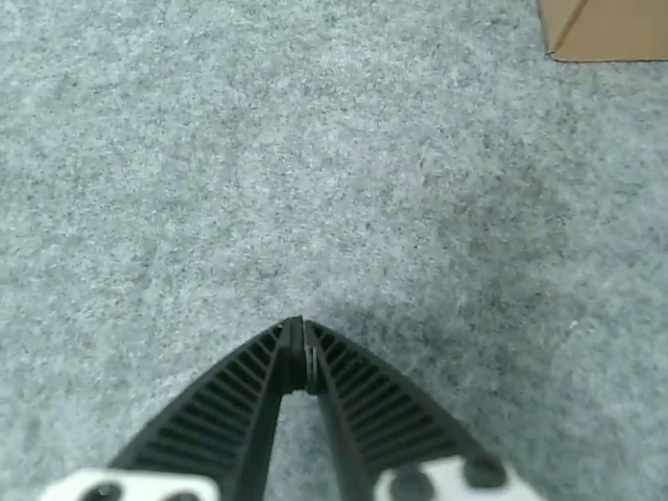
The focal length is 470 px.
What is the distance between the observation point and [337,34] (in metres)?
0.202

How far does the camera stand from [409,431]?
0.087 metres

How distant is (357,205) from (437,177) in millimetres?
33

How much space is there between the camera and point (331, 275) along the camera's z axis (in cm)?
16.6

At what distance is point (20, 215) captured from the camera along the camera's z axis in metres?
0.174

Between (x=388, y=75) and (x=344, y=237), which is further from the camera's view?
(x=388, y=75)

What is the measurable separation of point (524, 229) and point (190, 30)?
0.159 metres

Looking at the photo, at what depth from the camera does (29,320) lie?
0.160m

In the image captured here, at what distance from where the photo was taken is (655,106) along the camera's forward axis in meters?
0.191

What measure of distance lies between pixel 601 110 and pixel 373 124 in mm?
92

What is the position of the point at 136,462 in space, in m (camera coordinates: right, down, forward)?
(-0.033, 0.035, 0.079)

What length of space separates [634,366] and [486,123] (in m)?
0.102

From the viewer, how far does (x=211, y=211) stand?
0.174 metres

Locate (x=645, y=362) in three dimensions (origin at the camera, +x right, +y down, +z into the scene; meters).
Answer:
(0.104, 0.037, 0.157)

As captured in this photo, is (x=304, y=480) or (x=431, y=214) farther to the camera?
(x=431, y=214)

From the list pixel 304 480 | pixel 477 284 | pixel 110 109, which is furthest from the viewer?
pixel 110 109

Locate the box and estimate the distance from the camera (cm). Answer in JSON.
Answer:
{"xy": [604, 29], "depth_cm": 18.6}

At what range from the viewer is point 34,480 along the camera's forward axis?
143 mm
